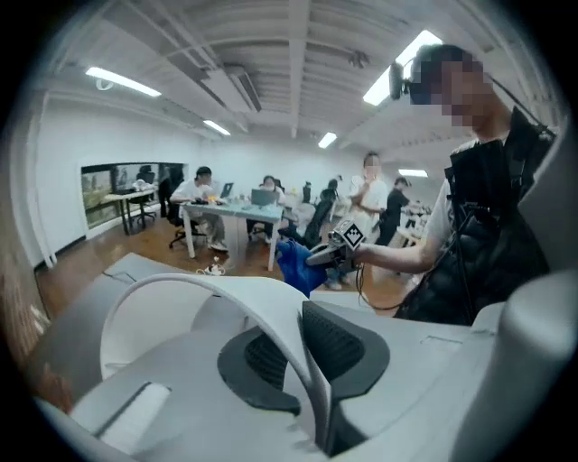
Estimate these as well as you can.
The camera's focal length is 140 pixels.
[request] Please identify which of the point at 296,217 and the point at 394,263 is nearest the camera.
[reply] point at 394,263
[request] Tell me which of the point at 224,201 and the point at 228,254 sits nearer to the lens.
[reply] point at 224,201
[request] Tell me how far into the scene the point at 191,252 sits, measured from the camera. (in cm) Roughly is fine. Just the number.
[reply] 158
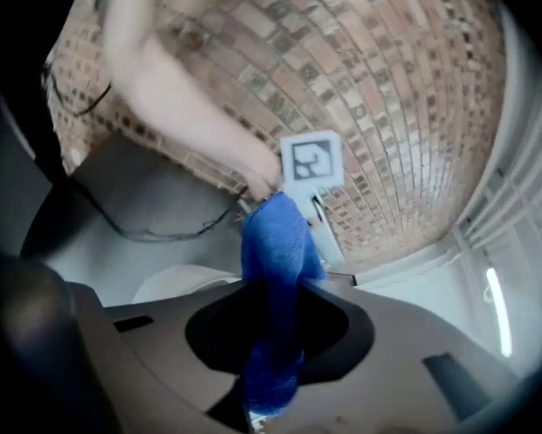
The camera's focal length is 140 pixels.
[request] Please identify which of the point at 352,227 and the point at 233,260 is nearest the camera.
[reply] point at 233,260
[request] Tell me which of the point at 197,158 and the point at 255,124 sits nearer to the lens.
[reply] point at 255,124
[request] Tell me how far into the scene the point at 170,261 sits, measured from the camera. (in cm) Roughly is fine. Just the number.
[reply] 36
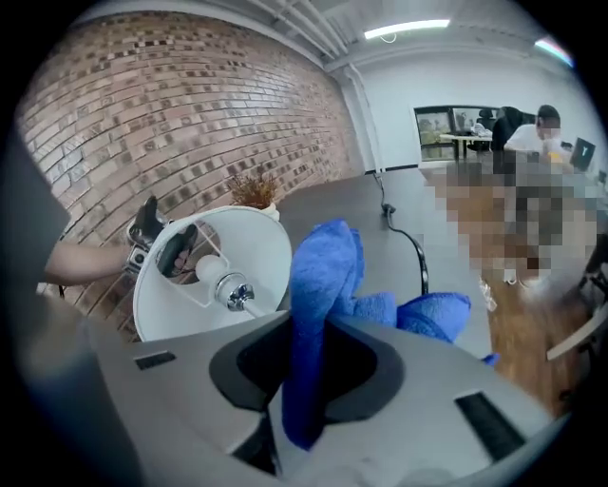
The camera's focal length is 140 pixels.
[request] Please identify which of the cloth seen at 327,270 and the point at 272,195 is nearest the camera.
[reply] cloth seen at 327,270
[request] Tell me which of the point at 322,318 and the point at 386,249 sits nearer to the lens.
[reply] point at 322,318
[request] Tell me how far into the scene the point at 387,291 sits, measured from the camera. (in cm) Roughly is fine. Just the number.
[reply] 20
